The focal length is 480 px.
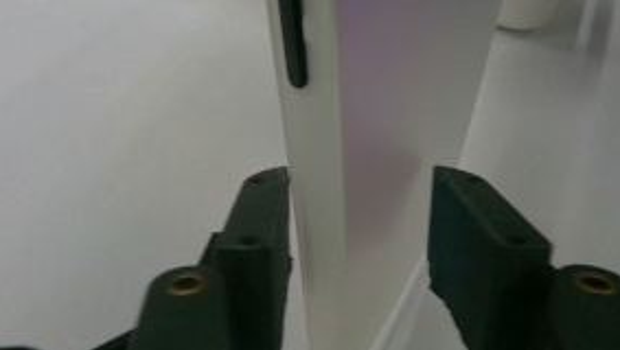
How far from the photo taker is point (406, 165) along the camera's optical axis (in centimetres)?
13.5

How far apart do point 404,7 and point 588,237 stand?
159 mm

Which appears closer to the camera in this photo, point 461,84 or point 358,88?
point 358,88

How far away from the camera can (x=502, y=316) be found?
7.6cm

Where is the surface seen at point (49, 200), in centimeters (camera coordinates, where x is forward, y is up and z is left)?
(21.4, -1.1, 11.6)

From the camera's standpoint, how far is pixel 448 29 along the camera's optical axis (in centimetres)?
13.6

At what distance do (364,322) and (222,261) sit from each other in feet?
0.298

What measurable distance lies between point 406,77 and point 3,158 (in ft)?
0.687

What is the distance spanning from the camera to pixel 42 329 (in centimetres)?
17.5

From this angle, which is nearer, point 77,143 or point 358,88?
point 358,88

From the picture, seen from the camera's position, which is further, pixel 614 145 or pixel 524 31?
pixel 524 31

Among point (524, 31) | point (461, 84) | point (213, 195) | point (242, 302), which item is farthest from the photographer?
point (524, 31)

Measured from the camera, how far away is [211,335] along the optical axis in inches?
2.39

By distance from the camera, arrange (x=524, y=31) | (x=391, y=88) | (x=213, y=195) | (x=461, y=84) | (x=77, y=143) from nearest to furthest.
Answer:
1. (x=391, y=88)
2. (x=461, y=84)
3. (x=213, y=195)
4. (x=77, y=143)
5. (x=524, y=31)

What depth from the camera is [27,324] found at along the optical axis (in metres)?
0.177

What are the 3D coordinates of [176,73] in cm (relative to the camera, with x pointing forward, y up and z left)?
(27.2, 5.8, 7.6)

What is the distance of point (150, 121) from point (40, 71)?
0.082m

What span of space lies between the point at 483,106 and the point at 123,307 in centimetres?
19.9

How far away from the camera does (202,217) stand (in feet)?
0.682

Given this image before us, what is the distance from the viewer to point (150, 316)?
64 millimetres

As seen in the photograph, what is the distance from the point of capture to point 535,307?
0.074 m

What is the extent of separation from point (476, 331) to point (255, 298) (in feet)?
0.125

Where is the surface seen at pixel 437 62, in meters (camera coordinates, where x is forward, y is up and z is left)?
(0.134, 0.032, -0.036)
